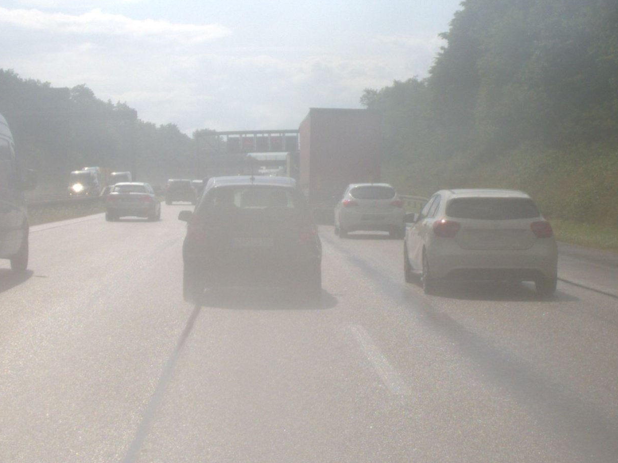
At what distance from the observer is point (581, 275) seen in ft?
91.0

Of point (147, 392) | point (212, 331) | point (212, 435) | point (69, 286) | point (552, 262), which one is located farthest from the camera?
point (69, 286)

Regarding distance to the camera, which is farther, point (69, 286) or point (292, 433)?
point (69, 286)

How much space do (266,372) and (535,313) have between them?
22.1 feet

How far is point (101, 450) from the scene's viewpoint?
9.79m

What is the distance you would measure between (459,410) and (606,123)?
64.2 metres

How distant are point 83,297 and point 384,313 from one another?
14.2ft

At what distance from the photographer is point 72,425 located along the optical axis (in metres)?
10.9

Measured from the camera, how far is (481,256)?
22378mm

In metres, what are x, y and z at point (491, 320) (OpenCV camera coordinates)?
(1.99, 0.97, 18.98)

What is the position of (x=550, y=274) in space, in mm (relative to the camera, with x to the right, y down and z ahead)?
(3110, 552, 22409)

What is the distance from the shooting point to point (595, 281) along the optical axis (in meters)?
26.4

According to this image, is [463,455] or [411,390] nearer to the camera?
[463,455]

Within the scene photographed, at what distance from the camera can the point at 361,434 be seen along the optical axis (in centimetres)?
1042

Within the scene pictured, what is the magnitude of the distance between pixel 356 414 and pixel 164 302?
1001cm

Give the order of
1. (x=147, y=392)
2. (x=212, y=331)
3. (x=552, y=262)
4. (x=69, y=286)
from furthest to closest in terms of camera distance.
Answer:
(x=69, y=286) > (x=552, y=262) > (x=212, y=331) > (x=147, y=392)

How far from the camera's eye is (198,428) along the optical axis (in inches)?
425

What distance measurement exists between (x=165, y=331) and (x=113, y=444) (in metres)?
7.31

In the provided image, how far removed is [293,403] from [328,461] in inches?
92.7

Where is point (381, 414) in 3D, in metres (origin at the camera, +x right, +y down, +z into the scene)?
(0.48, 1.20, 11.45)

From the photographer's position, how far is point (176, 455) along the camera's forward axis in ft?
32.0

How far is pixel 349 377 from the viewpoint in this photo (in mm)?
13405
